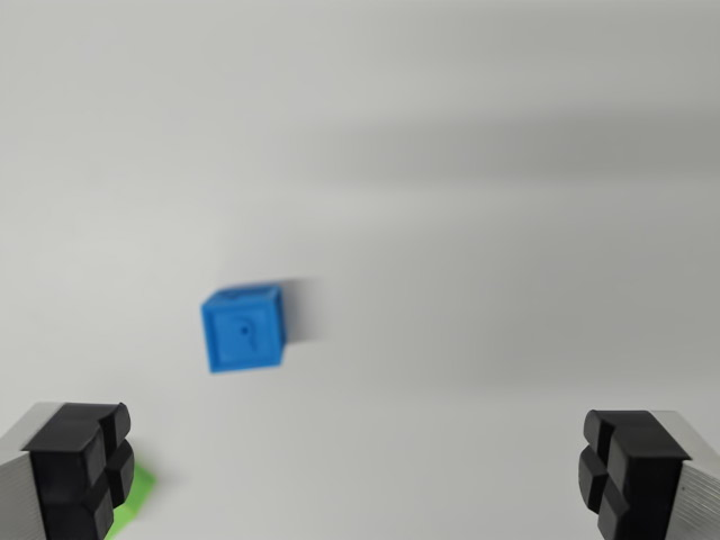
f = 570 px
**Estimate depth: the surface at [224, 227]. Use inches. Digits only.**
17.9

**The blue cube located at [243, 329] and the plain white table located at [471, 224]: distance? Use inches. Digits only.**
7.9

**Range to the surface at [549, 107]? Use inches. Digits only.**
17.9

**Depth of the blue cube located at [243, 329] from the viewer? Use inches. Digits only.**
16.7

**how far is it the surface at [654, 208] to the surface at [410, 249]
Use inches. Digits only.**
8.0

